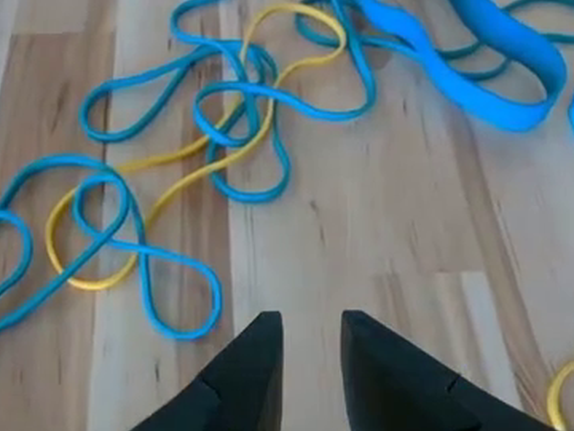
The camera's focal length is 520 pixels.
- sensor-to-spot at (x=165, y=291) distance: 16.6 cm
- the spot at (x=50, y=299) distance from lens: 16.1 cm
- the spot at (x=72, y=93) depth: 20.3 cm
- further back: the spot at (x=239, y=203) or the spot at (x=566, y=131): The spot at (x=566, y=131)
